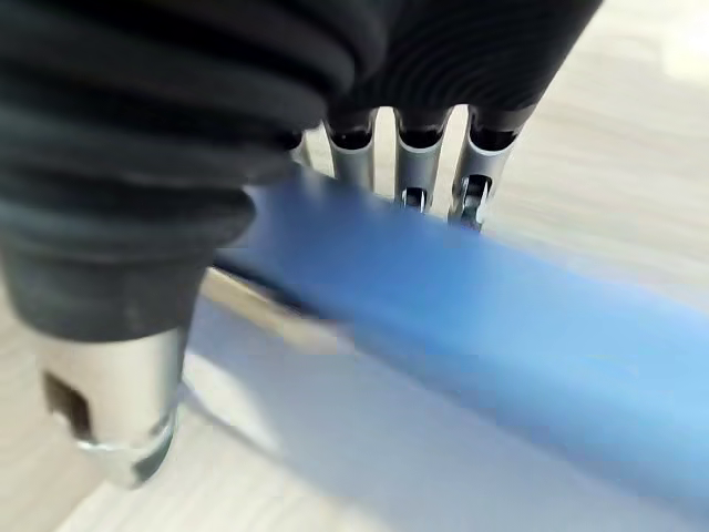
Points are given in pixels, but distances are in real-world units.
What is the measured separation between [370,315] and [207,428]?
0.158 meters

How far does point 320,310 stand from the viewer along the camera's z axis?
3.94 inches

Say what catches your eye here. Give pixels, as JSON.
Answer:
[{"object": "blue folder", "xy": [499, 320]}]

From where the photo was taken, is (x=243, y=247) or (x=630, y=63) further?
(x=630, y=63)

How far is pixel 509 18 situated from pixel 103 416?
10.6 cm

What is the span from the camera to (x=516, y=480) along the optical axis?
6.79 inches

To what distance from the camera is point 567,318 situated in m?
0.096

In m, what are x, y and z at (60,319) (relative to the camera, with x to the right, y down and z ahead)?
(-0.042, 0.006, 0.053)

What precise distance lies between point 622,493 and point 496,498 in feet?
0.180

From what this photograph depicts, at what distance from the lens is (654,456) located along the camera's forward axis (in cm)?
8.0

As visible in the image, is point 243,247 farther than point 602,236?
No

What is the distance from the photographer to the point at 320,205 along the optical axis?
0.118m

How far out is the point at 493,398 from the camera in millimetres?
91

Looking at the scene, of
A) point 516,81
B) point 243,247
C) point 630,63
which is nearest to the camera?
point 516,81

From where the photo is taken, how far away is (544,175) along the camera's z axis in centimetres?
18.2

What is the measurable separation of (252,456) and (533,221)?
0.204 metres

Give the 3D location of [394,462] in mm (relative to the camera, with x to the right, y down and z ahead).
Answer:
(31, 95, 186)

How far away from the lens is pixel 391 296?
9.7cm
